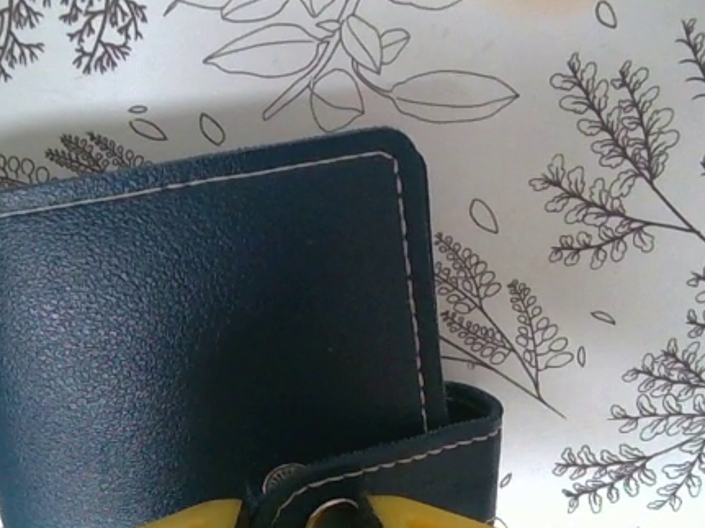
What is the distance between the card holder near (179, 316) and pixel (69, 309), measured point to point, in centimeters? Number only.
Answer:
1.6
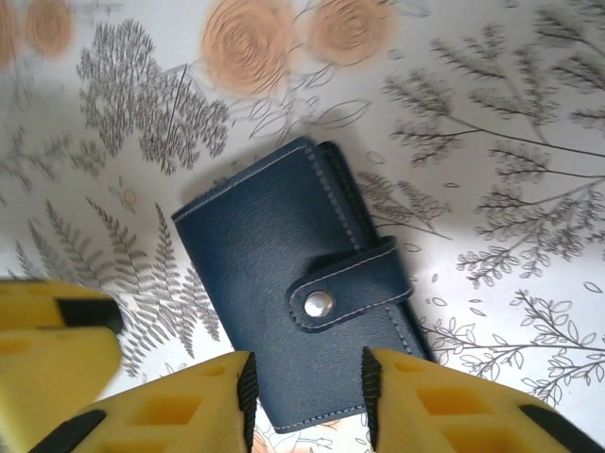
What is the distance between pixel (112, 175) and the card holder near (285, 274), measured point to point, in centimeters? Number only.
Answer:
10.4
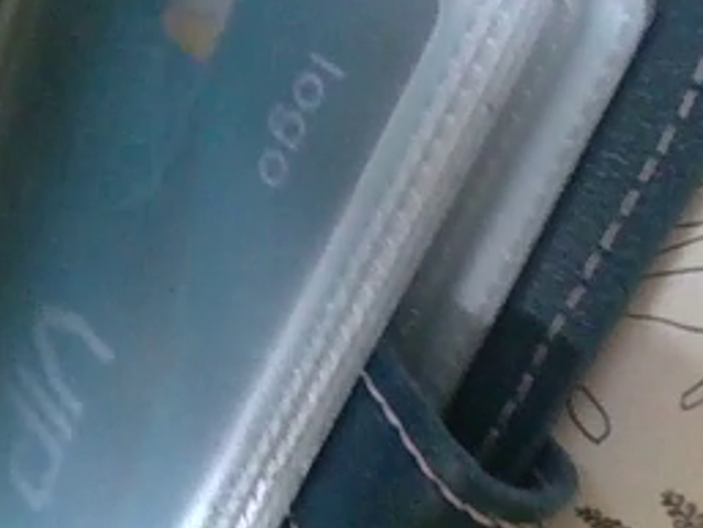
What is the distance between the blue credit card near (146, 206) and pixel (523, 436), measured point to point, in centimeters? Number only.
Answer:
4.2
